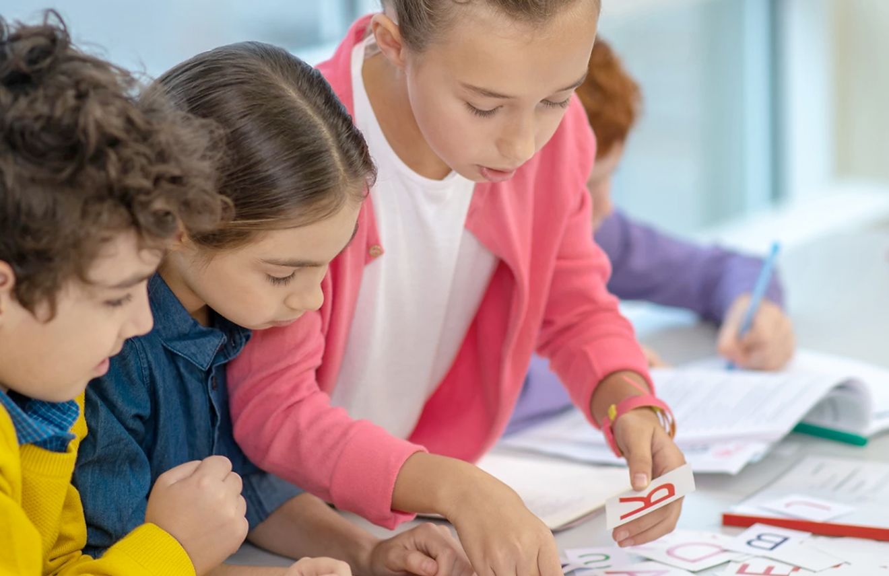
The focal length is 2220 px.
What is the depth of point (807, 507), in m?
1.779
